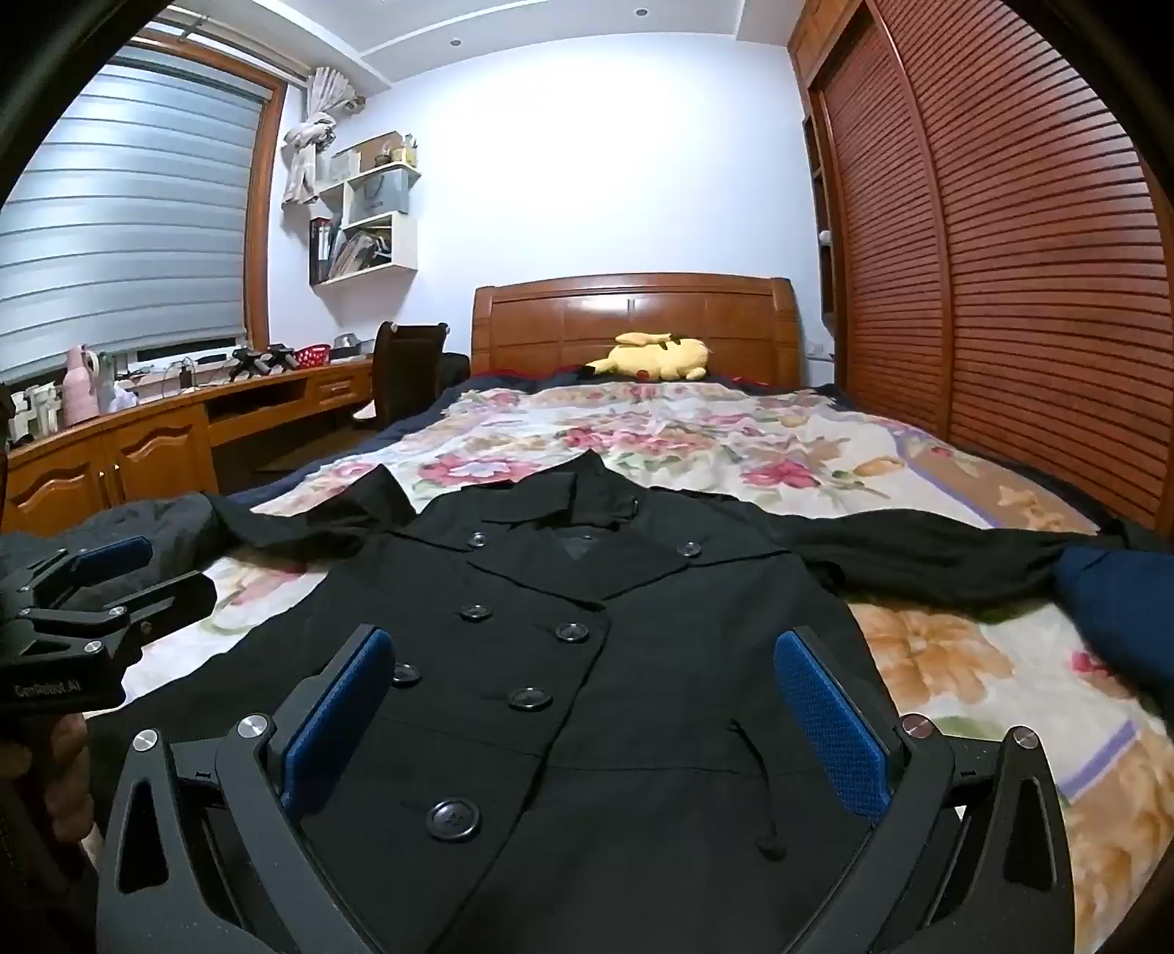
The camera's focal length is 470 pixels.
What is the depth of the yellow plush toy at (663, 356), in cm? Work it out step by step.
Real span ≈ 39.1 cm
Edges: (607, 355), (709, 358)
Span in pixels = √((709 − 607)² + (358 − 355)²) = 102 px
Depth = focal length × real span ÷ span in pixels = 470 × 39.1 ÷ 102 = 180.2 cm
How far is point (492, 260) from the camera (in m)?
1.899
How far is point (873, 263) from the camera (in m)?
1.127
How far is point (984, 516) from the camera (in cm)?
40.5
